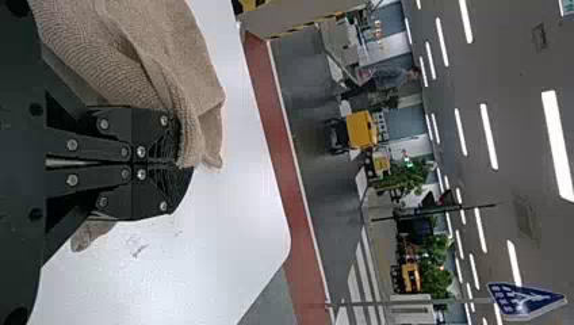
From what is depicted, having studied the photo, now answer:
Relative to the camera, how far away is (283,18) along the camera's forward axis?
252.0 centimetres

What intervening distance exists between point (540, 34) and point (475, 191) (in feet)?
17.90

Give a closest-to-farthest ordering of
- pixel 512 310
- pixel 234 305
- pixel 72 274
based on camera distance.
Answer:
pixel 72 274, pixel 234 305, pixel 512 310

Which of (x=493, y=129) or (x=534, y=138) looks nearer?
(x=534, y=138)

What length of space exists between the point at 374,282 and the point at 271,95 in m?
4.78

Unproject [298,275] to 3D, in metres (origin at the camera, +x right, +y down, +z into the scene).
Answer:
(0.063, 1.017, 2.609)

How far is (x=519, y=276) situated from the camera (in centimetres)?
547.7

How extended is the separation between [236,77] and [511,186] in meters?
5.98

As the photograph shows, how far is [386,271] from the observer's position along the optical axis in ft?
25.84

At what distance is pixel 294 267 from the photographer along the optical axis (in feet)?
8.41

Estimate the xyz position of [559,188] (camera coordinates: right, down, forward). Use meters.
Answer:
(3.050, 0.315, 3.312)

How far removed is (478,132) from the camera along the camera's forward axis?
6288mm

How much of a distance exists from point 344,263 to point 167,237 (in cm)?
421.4

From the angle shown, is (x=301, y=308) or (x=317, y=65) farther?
(x=317, y=65)

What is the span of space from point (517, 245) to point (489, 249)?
7.663 feet

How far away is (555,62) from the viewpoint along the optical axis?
3.03 metres

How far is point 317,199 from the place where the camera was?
11.960 feet

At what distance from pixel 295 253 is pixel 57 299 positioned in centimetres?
259.4

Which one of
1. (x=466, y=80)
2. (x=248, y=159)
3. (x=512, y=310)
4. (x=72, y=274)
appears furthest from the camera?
(x=466, y=80)

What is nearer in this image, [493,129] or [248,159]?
[248,159]

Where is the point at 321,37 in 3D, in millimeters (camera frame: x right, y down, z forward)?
(654, -2701, 6381)

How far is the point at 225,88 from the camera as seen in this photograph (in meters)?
0.45

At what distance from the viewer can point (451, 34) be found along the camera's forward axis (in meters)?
6.84
